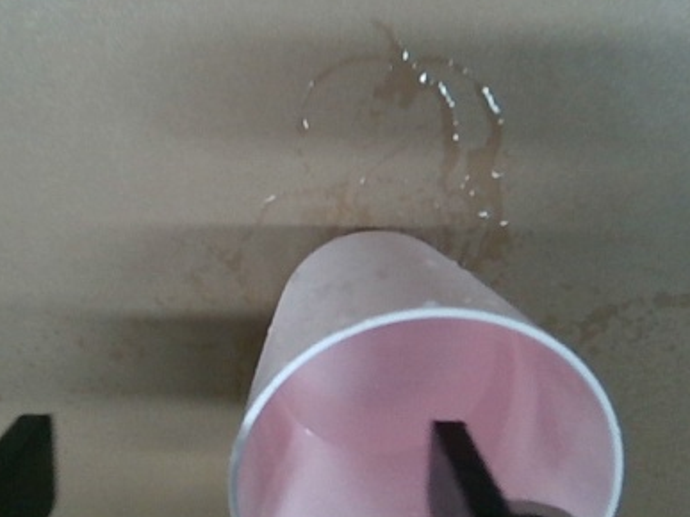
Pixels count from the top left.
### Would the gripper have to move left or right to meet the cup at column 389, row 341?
With the gripper as reference, the cup at column 389, row 341 sits to the right.

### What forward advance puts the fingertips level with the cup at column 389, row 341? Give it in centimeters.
Along the tool axis, the cup at column 389, row 341 sits beyond the tool tip by 5.4 centimeters.

